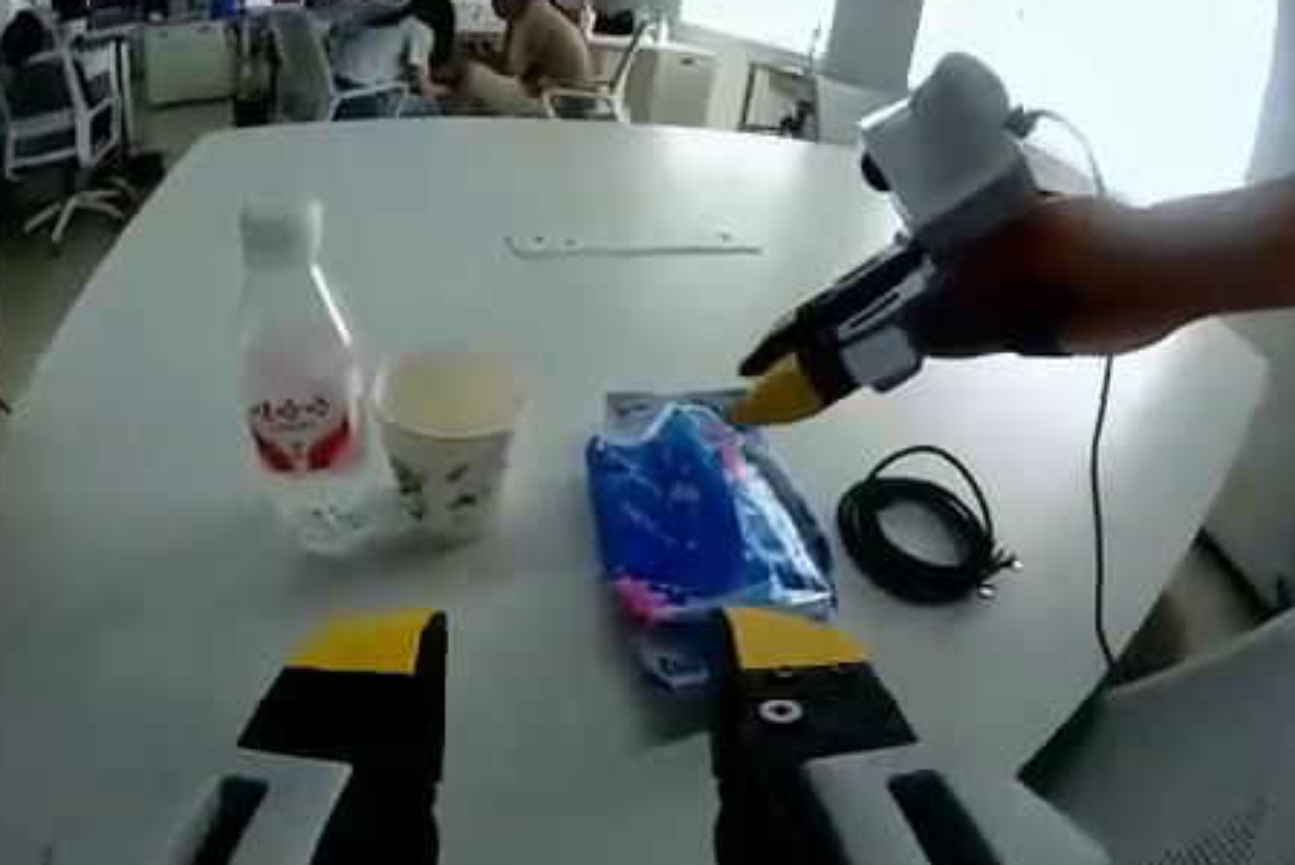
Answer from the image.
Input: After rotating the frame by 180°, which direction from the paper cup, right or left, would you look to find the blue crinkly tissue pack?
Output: left
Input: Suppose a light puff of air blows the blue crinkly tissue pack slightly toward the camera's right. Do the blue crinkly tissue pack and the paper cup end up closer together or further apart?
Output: further apart
